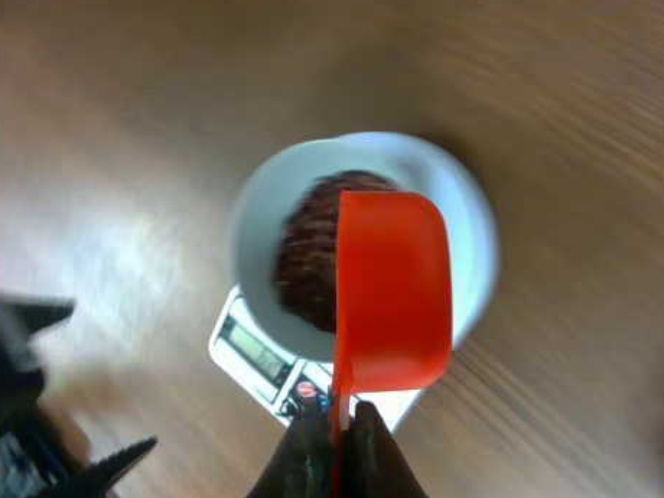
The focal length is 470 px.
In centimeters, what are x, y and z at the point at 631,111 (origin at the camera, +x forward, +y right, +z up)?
(25.8, 16.9, 7.8)

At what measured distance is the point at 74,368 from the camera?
475mm

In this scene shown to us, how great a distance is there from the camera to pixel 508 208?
0.288 meters

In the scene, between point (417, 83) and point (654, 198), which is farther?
point (417, 83)

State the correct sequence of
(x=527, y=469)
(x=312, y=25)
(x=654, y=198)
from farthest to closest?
(x=312, y=25) → (x=527, y=469) → (x=654, y=198)

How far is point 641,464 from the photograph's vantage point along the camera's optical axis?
258 mm

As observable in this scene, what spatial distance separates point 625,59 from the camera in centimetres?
25.9

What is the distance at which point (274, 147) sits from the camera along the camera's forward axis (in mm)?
364

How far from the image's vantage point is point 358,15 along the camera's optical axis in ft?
1.085

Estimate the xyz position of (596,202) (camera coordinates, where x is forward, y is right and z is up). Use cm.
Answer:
(26.6, 15.4, 2.7)

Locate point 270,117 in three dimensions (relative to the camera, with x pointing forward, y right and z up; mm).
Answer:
(366, -47, 102)

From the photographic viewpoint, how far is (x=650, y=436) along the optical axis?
0.840ft

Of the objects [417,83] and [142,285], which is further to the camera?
[142,285]

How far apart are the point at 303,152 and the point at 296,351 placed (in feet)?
0.364

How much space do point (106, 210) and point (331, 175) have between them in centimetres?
26.9

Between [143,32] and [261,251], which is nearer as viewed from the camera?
[261,251]

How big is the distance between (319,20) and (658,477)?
14.35 inches

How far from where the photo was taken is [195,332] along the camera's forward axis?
40.3cm

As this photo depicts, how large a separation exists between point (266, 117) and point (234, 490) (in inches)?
11.96

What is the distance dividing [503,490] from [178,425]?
0.893ft

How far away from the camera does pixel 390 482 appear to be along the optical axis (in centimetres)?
6.1

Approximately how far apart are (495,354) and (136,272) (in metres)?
0.319

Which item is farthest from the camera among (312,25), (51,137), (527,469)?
(51,137)
